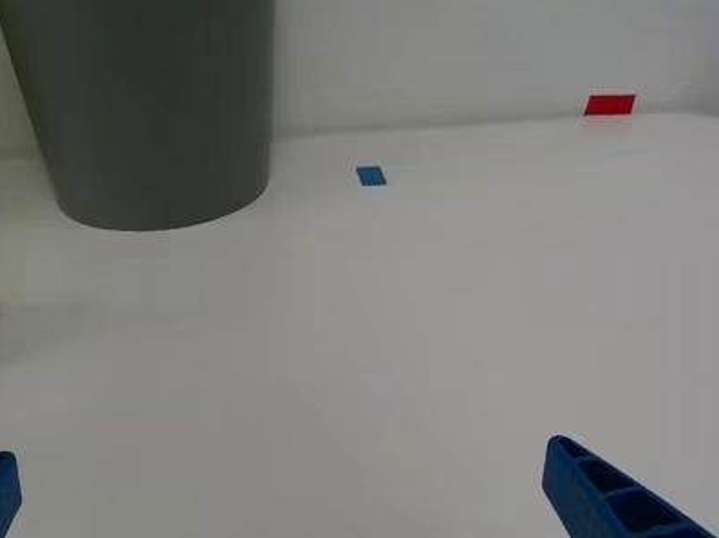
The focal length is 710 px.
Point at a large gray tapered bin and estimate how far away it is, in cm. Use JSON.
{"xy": [136, 11], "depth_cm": 39.0}
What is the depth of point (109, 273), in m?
0.42
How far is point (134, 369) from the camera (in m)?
0.34
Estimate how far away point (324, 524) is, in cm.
24.9
